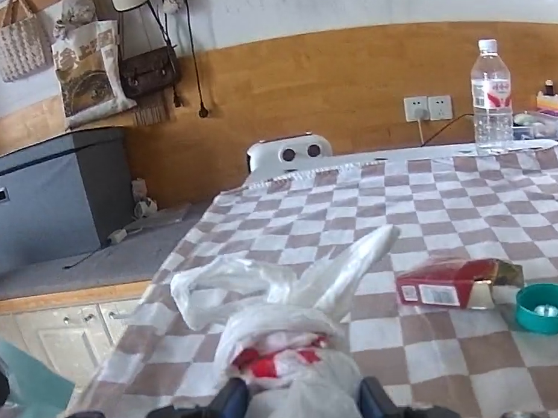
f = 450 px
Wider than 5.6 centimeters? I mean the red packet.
No
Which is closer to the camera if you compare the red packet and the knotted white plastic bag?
The knotted white plastic bag
